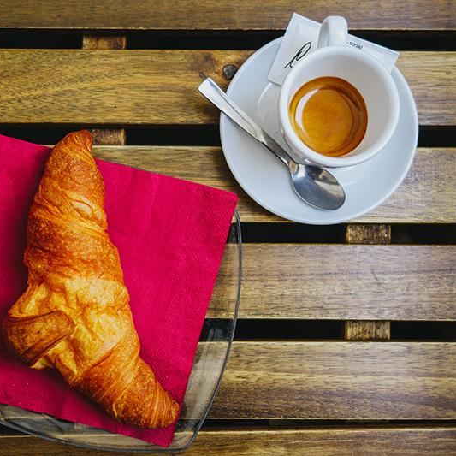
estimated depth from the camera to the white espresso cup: 290 mm
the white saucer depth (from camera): 302 mm
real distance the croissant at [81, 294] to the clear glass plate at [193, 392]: 92 mm
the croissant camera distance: 264 mm
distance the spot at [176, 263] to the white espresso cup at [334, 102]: 136 mm
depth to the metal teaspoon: 299 mm
